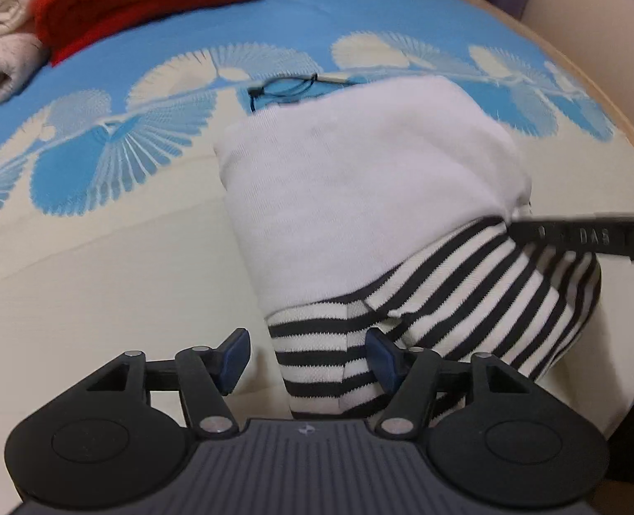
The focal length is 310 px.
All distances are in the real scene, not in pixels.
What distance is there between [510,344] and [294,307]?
0.116m

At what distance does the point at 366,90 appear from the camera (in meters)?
0.201

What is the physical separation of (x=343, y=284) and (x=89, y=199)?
26.3 cm

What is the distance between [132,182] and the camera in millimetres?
253

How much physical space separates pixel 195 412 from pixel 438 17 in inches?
34.94

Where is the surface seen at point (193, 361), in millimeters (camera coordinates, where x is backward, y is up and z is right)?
(-89, -33, -39)

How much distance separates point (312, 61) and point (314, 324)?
1.278 ft

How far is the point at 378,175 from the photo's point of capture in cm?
17.1

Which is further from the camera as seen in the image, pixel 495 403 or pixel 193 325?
pixel 193 325

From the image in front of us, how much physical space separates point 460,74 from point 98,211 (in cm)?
53.7

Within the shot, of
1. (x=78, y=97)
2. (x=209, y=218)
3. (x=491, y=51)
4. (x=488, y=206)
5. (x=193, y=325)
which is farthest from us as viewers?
(x=491, y=51)

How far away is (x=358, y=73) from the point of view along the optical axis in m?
0.367

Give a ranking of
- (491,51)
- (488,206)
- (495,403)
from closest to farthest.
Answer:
(495,403), (488,206), (491,51)

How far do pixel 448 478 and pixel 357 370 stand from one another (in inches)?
3.74

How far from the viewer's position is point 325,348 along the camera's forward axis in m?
0.140

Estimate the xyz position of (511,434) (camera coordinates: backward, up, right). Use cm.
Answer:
(-5.0, -3.9, 4.3)

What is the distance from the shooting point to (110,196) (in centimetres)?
24.4

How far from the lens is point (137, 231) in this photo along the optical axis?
8.97 inches

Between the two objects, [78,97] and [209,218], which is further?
[78,97]

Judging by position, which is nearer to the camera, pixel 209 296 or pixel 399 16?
pixel 209 296

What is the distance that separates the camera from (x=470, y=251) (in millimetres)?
156

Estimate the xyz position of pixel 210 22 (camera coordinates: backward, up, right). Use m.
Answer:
(-0.459, 0.472, -0.208)

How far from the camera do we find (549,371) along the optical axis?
7.60 inches
